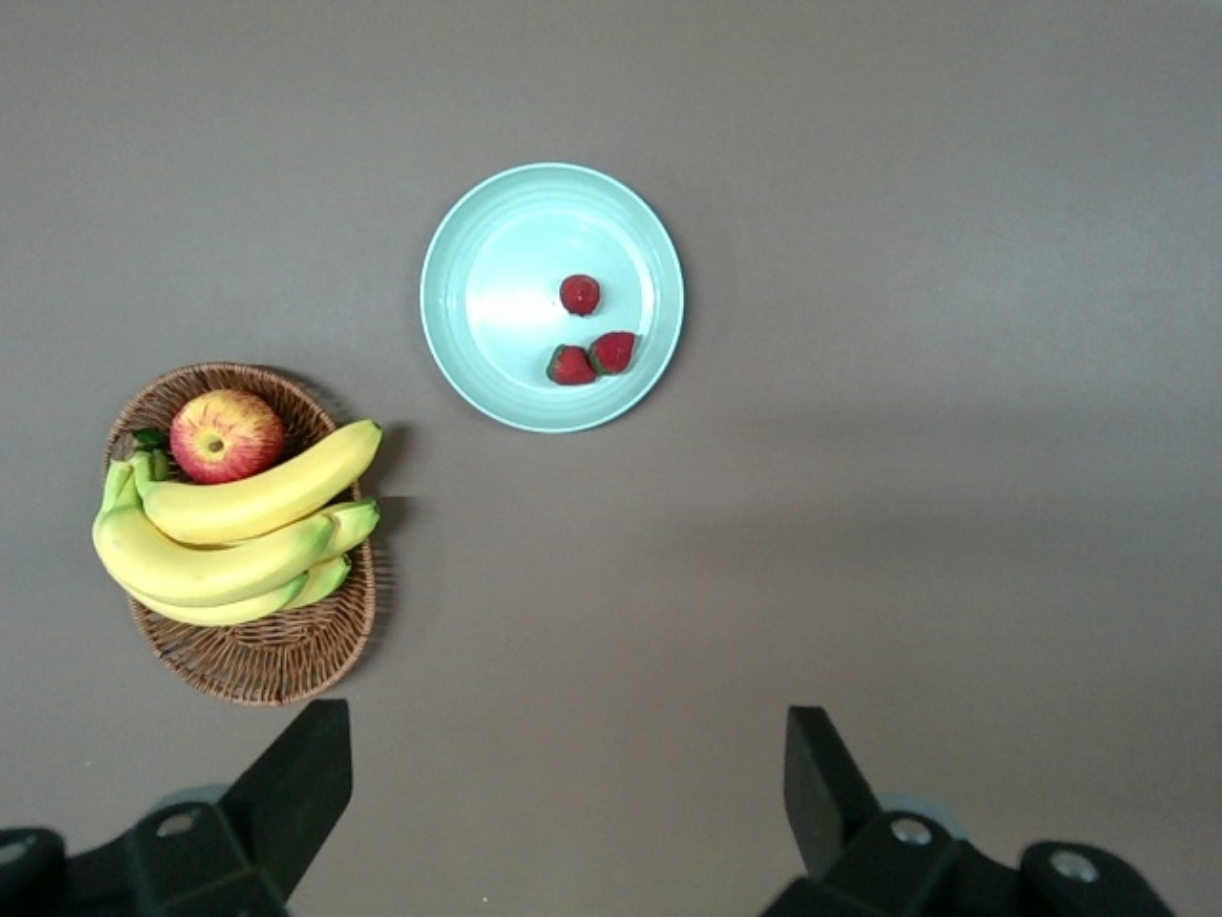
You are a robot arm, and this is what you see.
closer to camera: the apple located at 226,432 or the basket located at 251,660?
apple
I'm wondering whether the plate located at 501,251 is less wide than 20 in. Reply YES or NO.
YES
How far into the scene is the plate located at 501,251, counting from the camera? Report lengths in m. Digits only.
0.566
